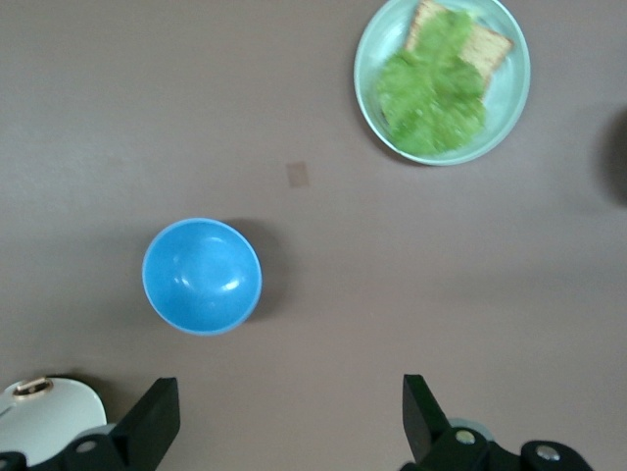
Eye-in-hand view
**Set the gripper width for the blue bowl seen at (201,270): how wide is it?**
13.2 centimeters.

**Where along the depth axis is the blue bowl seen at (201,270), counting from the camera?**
47.1 centimeters.

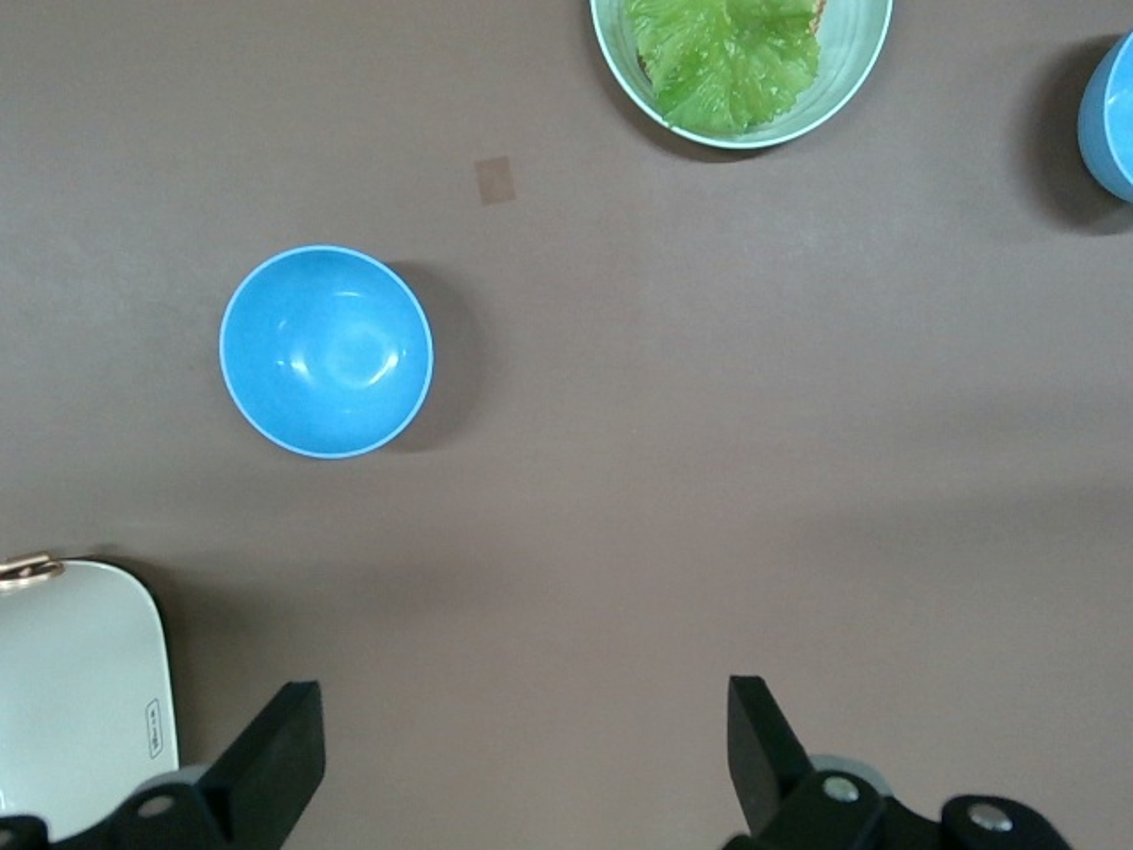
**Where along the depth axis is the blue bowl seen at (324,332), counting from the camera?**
47.4 centimeters.

